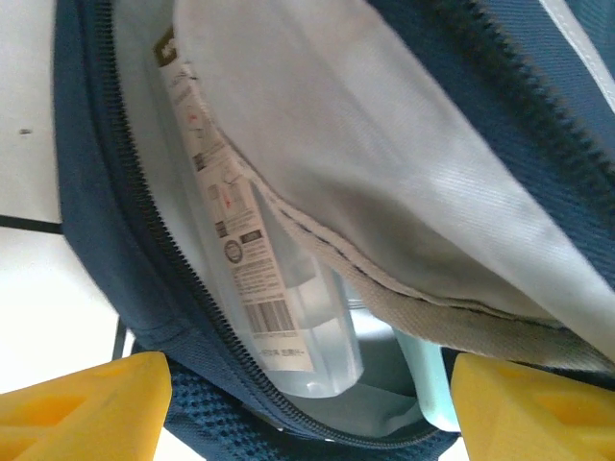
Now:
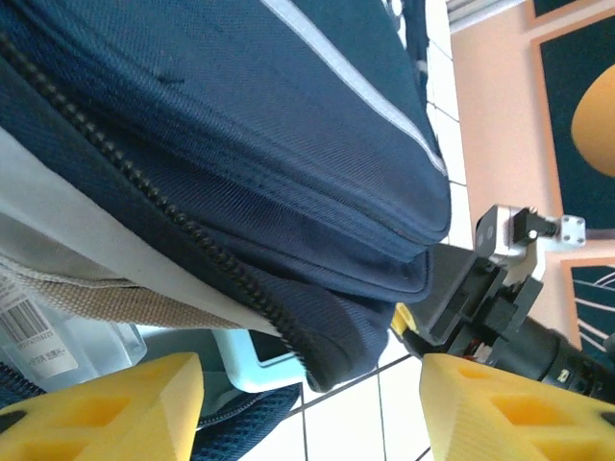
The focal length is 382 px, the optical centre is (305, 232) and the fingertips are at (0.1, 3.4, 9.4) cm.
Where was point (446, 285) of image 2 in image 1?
out of view
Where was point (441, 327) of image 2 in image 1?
out of view
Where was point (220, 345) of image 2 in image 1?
[414, 367]
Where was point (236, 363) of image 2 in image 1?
[432, 395]
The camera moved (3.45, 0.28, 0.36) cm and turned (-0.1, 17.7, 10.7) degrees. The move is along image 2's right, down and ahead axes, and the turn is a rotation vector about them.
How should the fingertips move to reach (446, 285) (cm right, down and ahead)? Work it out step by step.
Same point in image 1: out of view, so can't triangulate
Depth ≈ 23.0 cm
Right of the camera = (x - centre x) · depth / focal length = (446 - 305) · 23.0 / 382 = 8.5 cm
Down from the camera = (y - centre y) · depth / focal length = (285 - 232) · 23.0 / 382 = 3.2 cm
From the fingertips = (right, down, depth) - fingertips = (8.5, 3.2, 23.0) - (0.1, 3.4, 9.4) = (8.4, -0.2, 13.6) cm
Between the fingers? no
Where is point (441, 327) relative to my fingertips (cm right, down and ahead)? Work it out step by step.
Same point in image 1: out of view, so can't triangulate
Depth ≈ 22.5 cm
Right of the camera = (x - centre x) · depth / focal length = (441 - 305) · 22.5 / 382 = 8.0 cm
Down from the camera = (y - centre y) · depth / focal length = (327 - 232) · 22.5 / 382 = 5.6 cm
From the fingertips = (right, down, depth) - fingertips = (8.0, 5.6, 22.5) - (0.1, 3.4, 9.4) = (7.9, 2.2, 13.1) cm
Between the fingers? no
